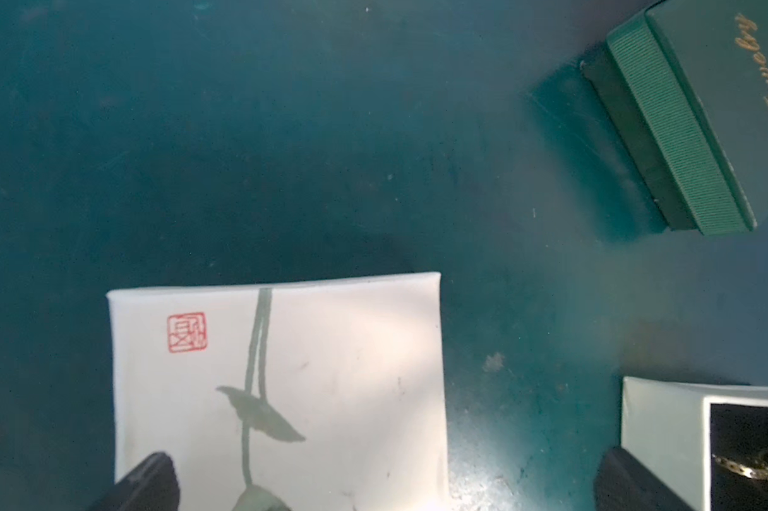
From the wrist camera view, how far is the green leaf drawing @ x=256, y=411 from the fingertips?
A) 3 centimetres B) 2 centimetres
A
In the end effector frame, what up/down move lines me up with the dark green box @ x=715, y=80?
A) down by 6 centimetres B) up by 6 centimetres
B
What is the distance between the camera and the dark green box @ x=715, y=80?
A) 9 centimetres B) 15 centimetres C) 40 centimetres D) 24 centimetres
B
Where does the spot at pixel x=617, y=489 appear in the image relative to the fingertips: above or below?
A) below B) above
A
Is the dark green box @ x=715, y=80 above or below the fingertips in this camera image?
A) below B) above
B
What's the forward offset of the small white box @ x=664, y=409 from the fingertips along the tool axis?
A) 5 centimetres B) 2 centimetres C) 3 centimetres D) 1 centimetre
A
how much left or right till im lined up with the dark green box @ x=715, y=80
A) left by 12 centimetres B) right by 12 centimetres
B
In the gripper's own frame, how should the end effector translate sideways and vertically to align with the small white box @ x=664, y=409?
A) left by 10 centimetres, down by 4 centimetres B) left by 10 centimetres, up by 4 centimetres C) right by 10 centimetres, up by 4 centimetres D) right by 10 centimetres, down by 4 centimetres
D
